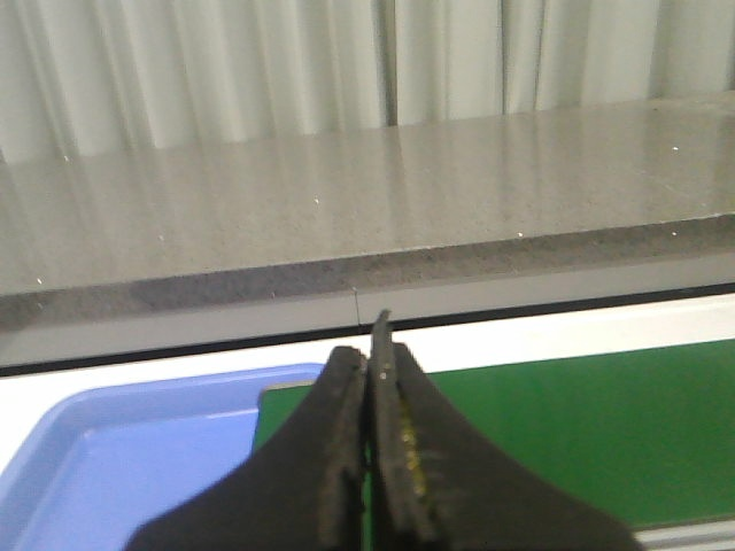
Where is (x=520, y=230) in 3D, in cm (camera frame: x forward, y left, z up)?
(60.4, -16.3, 2.1)

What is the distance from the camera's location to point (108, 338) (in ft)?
1.98

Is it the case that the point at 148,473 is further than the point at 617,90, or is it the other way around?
the point at 617,90

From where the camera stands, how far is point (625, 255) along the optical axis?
59.9 cm

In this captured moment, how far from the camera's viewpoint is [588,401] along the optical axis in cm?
38.0

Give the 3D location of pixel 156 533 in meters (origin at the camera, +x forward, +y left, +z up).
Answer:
(0.059, 0.022, -0.029)

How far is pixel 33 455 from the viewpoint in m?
0.44

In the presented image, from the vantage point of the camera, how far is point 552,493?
0.218ft

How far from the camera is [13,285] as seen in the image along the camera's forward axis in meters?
0.59

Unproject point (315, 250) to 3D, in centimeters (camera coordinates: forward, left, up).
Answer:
(60.1, 5.7, -0.1)

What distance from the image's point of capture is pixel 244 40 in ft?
3.46

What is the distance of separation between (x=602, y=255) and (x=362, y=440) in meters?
0.56

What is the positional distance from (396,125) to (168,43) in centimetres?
45.8

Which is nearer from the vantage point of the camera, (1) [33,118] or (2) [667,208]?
(2) [667,208]

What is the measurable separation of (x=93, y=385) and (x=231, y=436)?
0.19 m

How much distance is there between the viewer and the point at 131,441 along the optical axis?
48.8 cm

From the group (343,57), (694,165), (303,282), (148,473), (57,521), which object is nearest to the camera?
(57,521)

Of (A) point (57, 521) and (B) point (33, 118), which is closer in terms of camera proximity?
(A) point (57, 521)

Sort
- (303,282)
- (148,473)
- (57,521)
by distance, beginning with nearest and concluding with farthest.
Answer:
(57,521) → (148,473) → (303,282)

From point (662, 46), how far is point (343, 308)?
908 millimetres

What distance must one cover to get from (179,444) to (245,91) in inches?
30.50

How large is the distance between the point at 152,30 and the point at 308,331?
729 mm

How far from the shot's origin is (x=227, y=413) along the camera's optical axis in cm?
50.6
